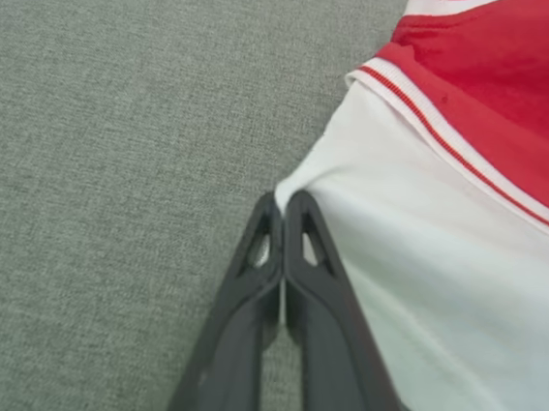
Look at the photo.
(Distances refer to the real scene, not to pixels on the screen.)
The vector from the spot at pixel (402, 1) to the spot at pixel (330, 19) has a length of 5.8cm.
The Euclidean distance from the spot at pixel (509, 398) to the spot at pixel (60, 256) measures 12.3cm.
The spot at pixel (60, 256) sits 13.5cm from the camera.
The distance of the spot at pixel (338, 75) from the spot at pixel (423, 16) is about 4.2cm.
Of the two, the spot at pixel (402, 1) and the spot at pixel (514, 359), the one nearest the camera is the spot at pixel (514, 359).
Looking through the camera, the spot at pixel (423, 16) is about 18.8cm away.
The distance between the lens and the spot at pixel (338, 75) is 19.9cm.
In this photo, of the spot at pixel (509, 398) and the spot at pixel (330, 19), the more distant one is the spot at pixel (330, 19).
